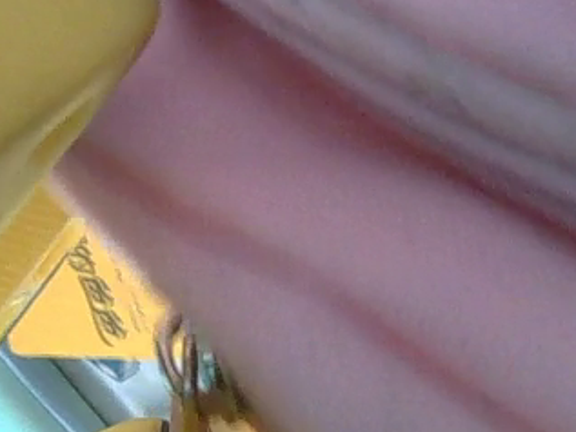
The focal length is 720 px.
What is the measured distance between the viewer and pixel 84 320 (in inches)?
13.12

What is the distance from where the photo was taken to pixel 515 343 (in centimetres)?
6.4

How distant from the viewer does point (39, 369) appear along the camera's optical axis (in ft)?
1.26

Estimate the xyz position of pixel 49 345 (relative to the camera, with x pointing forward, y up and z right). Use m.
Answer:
(0.348, -0.065, -0.119)

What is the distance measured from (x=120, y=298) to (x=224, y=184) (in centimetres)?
26.0

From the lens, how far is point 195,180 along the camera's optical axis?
0.244 ft

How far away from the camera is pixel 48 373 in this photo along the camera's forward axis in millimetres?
386

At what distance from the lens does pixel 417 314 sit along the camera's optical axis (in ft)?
0.22

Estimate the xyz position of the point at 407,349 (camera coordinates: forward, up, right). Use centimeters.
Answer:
(6.6, -1.2, 1.0)

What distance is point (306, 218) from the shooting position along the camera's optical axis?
0.07m

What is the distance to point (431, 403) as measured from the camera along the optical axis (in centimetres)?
6.4

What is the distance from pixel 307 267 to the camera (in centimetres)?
7.0

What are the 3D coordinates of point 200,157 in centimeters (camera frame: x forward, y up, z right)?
(7.5, 0.6, -0.9)
